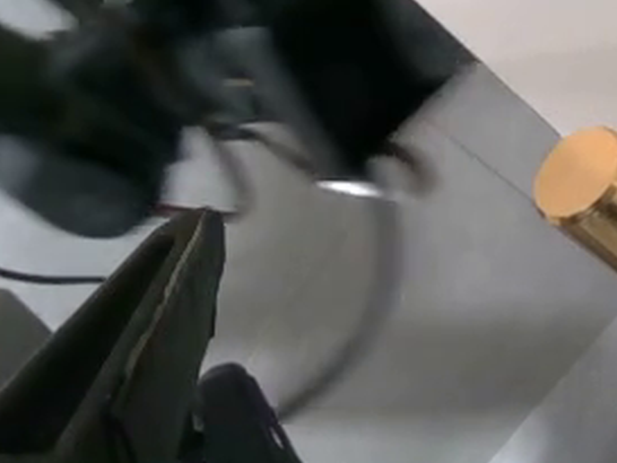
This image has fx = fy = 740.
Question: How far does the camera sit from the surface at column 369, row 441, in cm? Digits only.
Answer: 88.4

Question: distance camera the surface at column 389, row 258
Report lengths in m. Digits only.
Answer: 0.742

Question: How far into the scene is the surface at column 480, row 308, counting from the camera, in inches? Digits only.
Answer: 31.6

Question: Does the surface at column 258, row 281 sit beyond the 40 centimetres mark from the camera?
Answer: Yep

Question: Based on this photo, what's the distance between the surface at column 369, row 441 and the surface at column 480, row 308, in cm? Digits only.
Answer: 21.9

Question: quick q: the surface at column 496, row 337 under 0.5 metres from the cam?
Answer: Nope

